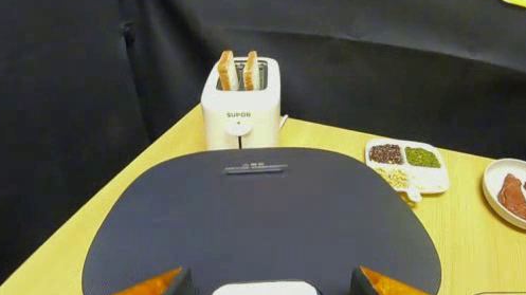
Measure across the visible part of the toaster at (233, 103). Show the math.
Actual size: about 10.8 cm
Edge pixels: (201, 105), (279, 101)
Apparent size = sqrt((279 - 201)^2 + (105 - 101)^2) = 78 px
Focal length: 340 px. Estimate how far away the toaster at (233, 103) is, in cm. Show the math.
Distance = focal length * actual size / apparent size = 340 * 10.8 / 78 = 47.1 cm
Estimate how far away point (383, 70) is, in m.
0.710
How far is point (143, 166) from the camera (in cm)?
54.1
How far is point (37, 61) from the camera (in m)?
0.600
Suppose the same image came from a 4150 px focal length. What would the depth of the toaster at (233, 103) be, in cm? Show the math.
Distance = focal length * actual size / apparent size = 4150 * 10.8 / 78 = 574.6 cm
